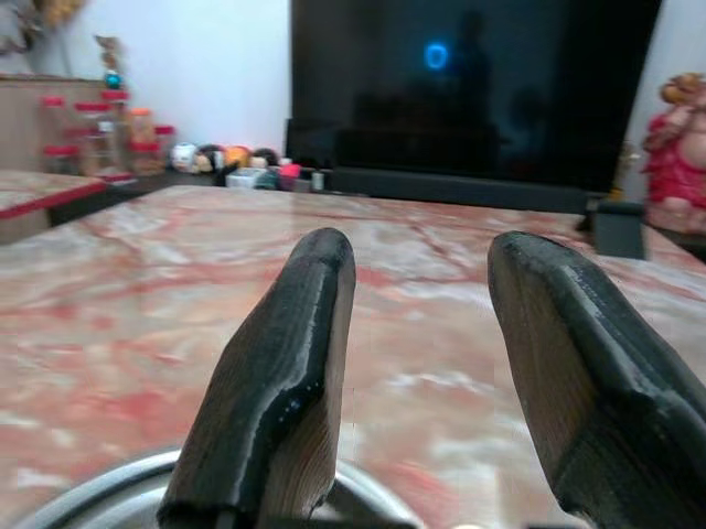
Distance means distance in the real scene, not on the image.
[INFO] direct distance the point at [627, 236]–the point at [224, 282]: 54.1 cm
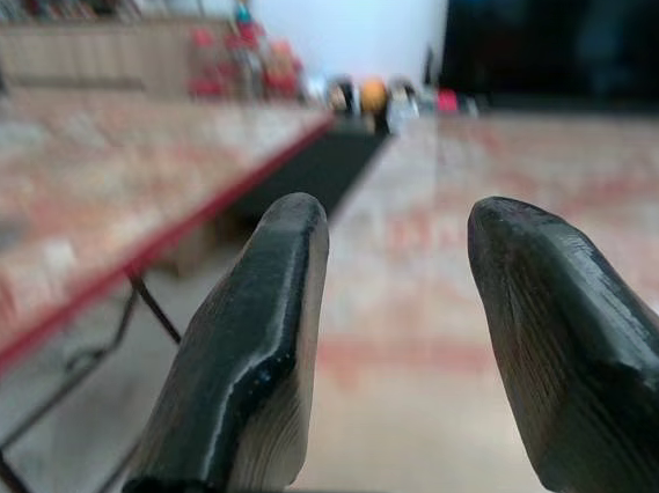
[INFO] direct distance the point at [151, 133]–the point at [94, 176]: 27.4 cm
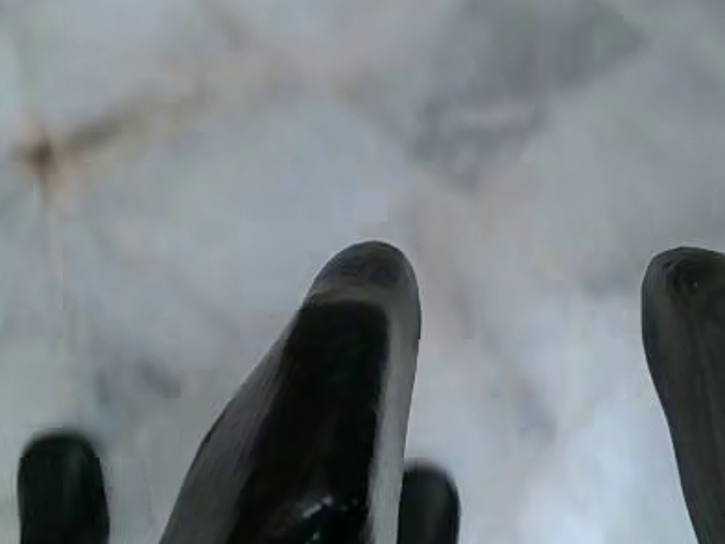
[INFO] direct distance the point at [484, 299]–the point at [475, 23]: 29.6 cm
